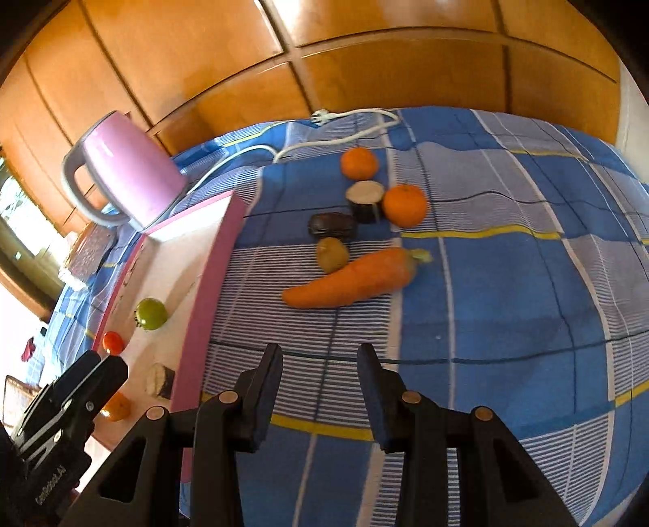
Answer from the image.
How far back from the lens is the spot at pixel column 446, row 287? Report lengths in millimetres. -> 157 mm.
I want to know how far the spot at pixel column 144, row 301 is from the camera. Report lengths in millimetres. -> 204 mm.
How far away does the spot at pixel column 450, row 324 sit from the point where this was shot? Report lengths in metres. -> 0.141 m.
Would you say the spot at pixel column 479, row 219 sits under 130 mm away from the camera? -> No.
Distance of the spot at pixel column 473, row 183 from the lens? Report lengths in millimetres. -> 205 mm.
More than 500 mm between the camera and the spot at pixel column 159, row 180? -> No.
